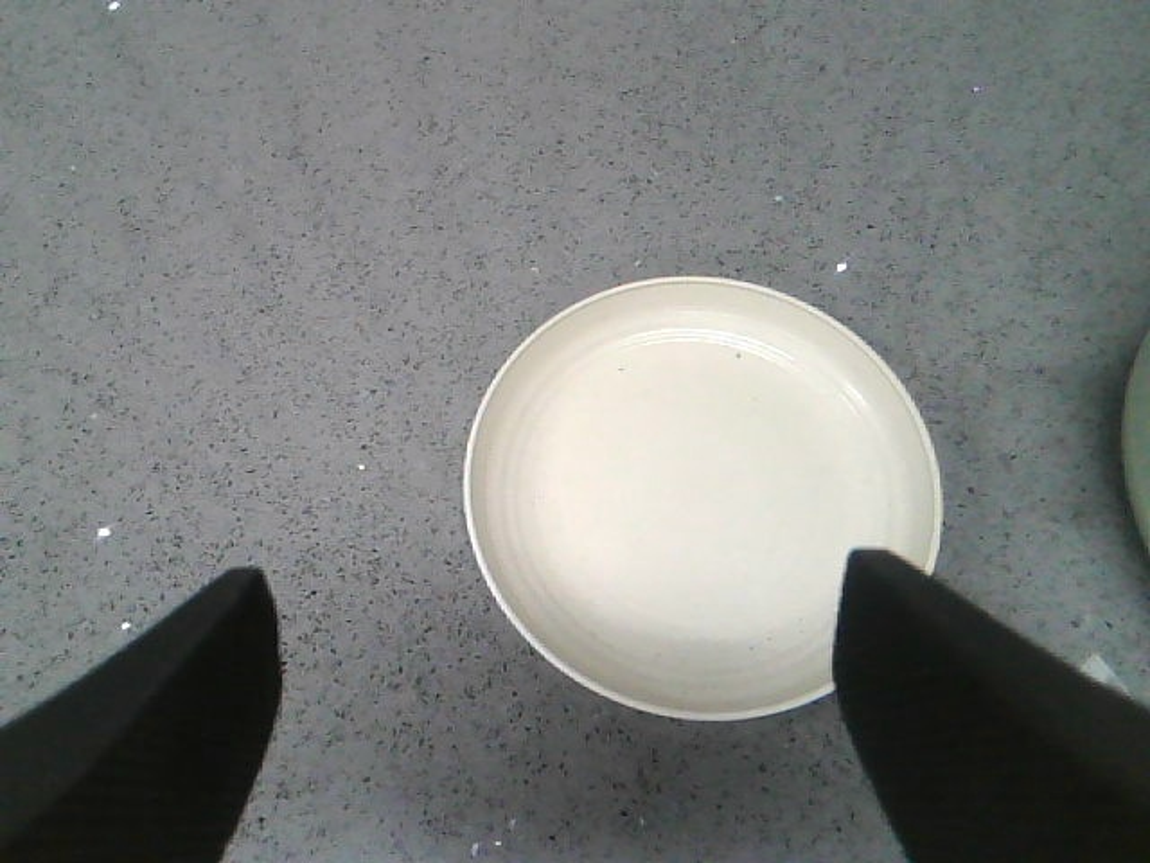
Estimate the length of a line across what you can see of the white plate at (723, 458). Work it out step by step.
Actual span ~ 19.2 cm
Edges: (554, 664), (836, 321)
Span in the image = sqrt((836 - 554)**2 + (664 - 321)**2) = 444 px
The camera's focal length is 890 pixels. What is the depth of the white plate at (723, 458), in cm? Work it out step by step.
Distance from the camera = focal length * actual span / span in the image = 890 * 19.2 / 444 = 38.5 cm
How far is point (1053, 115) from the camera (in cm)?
48.2
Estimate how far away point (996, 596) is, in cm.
36.6
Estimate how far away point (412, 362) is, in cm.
43.4
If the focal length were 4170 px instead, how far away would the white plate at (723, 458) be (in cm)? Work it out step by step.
Distance from the camera = focal length * actual span / span in the image = 4170 * 19.2 / 444 = 180.3 cm
